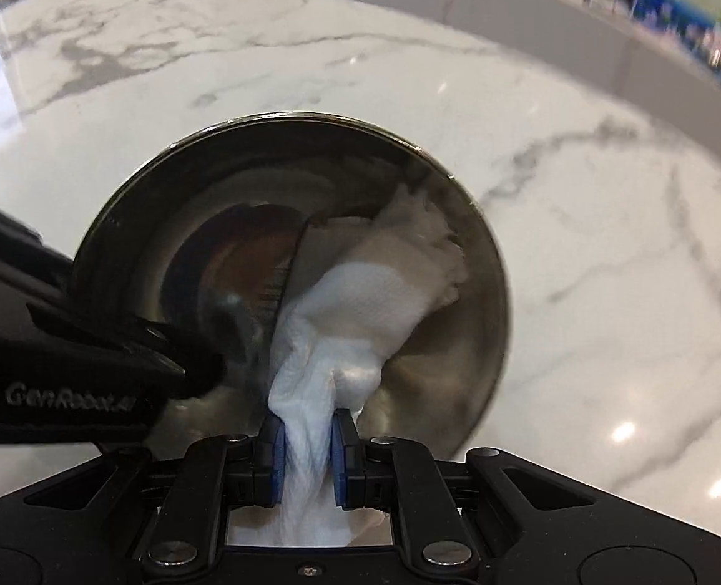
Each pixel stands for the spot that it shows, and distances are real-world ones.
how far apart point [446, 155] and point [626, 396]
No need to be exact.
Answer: 19 cm.
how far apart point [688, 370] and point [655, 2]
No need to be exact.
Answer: 144 cm.
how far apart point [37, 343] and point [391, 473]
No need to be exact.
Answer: 7 cm.
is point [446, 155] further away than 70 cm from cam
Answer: No.
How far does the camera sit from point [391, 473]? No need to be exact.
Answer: 9 cm.
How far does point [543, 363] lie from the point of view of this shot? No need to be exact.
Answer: 22 cm.
